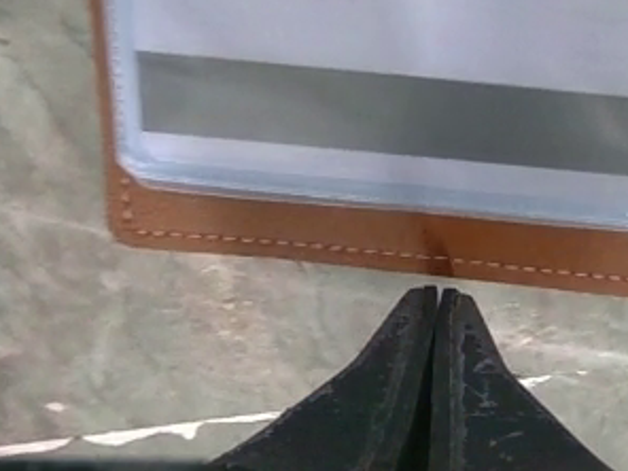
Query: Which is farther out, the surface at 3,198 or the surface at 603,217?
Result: surface at 3,198
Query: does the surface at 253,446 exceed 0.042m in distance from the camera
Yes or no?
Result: Yes
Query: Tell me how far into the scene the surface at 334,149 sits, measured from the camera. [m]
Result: 0.142
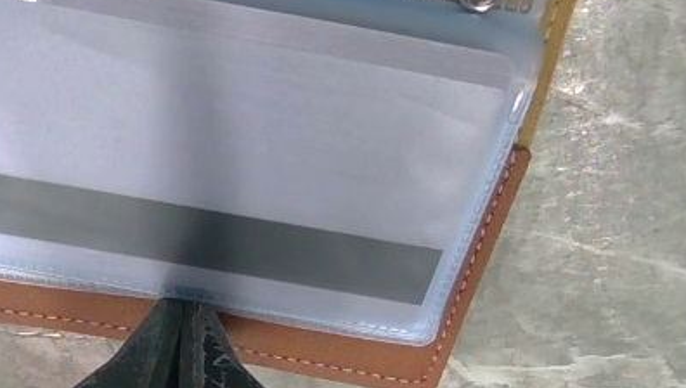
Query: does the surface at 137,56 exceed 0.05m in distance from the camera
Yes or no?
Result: Yes
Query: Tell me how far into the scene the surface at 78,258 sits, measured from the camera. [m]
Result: 0.132
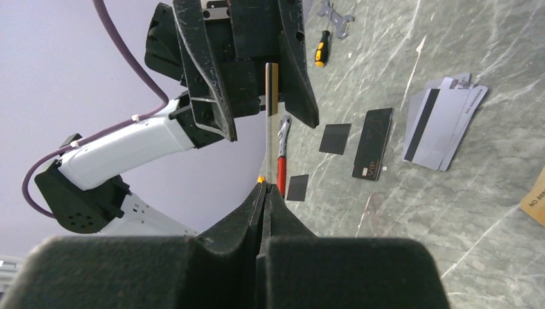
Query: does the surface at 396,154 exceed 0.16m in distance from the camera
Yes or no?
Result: Yes
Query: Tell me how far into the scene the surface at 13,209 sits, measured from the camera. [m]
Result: 0.687
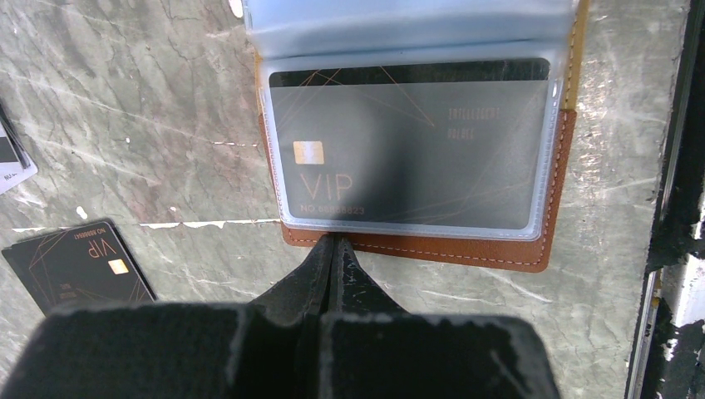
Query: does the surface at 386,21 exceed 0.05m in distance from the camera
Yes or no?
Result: Yes
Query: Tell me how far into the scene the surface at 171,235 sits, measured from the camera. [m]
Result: 0.179
